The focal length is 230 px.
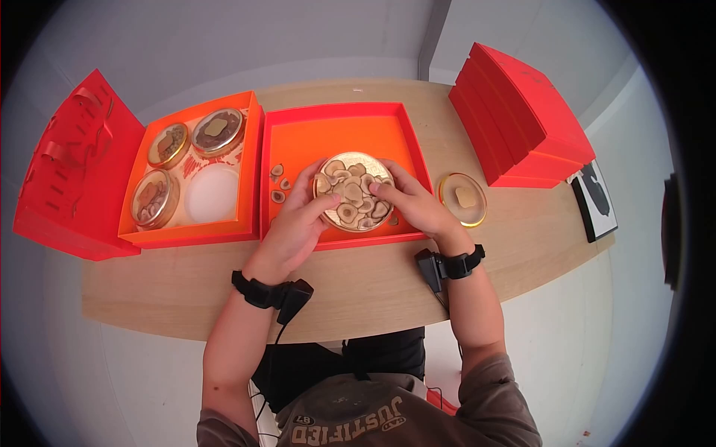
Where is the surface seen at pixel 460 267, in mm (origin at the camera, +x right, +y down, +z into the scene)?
(186, 51, 290)

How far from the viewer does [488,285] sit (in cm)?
28.4

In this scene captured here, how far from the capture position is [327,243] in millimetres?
345

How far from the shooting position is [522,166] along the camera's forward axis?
30.3 centimetres

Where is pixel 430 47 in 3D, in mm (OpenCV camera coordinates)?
(476, -887, 748)

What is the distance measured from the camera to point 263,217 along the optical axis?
1.182ft

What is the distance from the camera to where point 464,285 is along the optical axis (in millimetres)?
294

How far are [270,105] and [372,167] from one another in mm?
342

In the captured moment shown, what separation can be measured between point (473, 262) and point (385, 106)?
1.150 ft

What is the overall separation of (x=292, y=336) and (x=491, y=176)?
0.51 metres

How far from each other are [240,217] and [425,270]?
0.942 feet

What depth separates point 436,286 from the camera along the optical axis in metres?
0.33

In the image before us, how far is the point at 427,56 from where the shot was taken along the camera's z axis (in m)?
0.81

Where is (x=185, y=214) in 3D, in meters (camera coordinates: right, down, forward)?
(-0.263, -0.033, 0.355)

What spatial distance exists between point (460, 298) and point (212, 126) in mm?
531

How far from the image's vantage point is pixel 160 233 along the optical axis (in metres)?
0.31

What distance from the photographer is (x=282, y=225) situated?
0.28 m

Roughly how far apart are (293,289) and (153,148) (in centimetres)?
43.4
